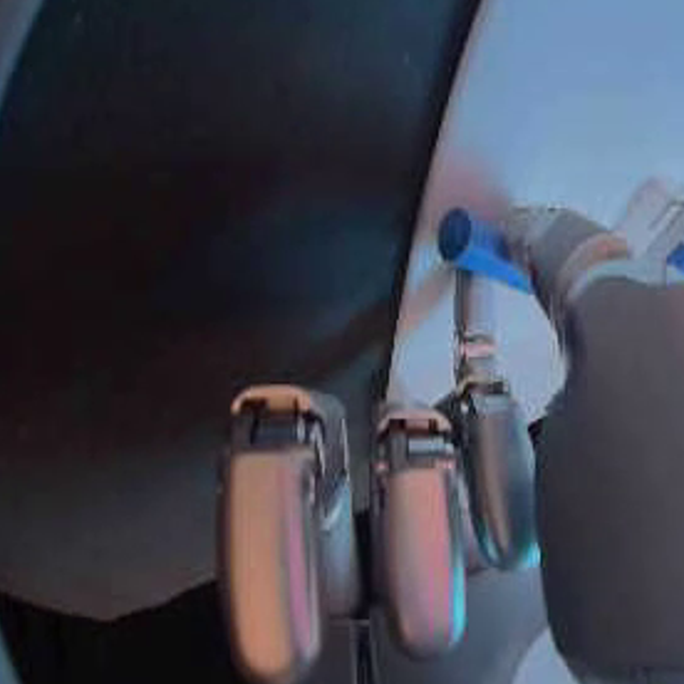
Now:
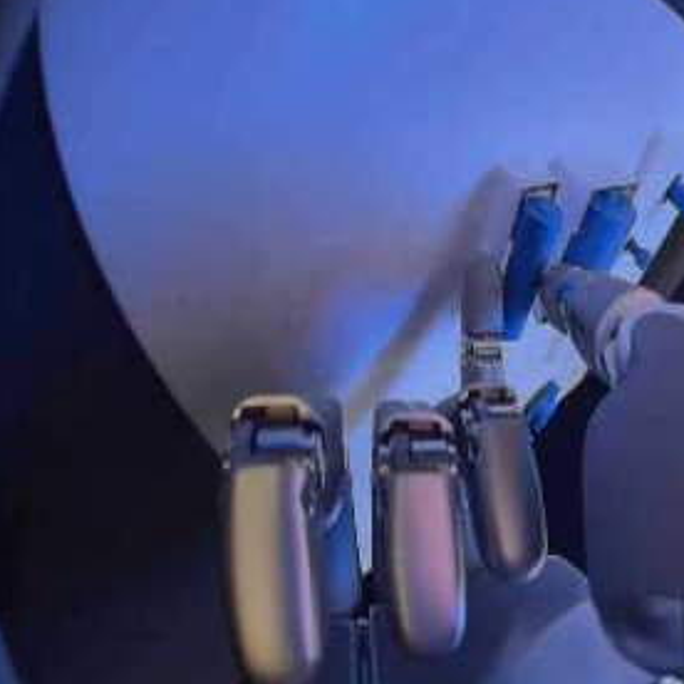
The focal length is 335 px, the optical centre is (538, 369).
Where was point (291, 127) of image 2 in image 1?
[593, 90]
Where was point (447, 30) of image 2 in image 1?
[675, 82]
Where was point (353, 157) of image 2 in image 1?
[605, 129]
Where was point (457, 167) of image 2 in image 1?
[640, 165]
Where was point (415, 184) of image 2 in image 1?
[619, 164]
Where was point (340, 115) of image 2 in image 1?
[614, 100]
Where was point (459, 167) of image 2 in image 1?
[641, 166]
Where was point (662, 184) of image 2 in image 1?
out of view
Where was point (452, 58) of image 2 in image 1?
[670, 98]
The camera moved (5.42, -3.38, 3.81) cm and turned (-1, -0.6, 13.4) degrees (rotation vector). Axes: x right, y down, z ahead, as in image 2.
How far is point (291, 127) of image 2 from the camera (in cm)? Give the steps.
In image 1: (593, 90)
Lens distortion: too large to triangulate
Depth by eye ≈ 5.3 cm
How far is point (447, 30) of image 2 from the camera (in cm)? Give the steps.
In image 1: (675, 82)
Lens distortion: too large to triangulate
Depth by eye ≈ 6.5 cm
